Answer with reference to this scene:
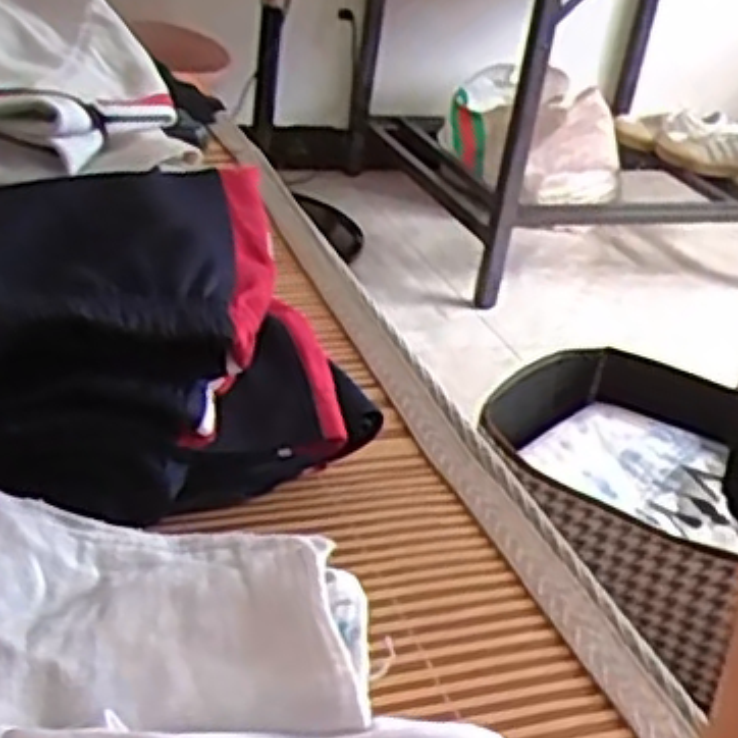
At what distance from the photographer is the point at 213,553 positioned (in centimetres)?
45.2

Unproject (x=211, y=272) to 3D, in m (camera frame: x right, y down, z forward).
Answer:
(-0.068, -0.041, 0.491)

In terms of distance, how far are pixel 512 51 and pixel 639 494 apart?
165.2 cm

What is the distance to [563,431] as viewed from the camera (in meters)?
1.356

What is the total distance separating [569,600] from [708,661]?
2.313 ft

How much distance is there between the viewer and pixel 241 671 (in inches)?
15.07

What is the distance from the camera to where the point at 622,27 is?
235.6 centimetres

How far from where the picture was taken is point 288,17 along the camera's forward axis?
2.097 metres

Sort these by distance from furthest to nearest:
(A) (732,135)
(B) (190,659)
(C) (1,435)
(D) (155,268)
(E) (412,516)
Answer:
(A) (732,135), (E) (412,516), (D) (155,268), (C) (1,435), (B) (190,659)

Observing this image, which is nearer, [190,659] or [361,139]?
[190,659]

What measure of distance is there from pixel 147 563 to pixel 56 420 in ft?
0.218

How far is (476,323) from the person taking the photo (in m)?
1.983

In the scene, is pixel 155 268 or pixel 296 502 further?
pixel 296 502

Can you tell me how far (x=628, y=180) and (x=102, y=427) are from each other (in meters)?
2.265

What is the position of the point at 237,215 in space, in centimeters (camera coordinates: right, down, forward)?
(-6.3, -7.3, 54.9)

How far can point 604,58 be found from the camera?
2.403 meters

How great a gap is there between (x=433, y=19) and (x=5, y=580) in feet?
7.232

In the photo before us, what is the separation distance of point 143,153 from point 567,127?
174.9 cm

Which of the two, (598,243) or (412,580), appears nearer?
(412,580)

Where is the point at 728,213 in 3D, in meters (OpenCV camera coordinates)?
(0.669, -0.290, 2.200)

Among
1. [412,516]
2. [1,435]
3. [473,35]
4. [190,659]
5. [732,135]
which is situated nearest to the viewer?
[190,659]

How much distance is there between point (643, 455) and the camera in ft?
4.432

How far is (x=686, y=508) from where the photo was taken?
1.293m
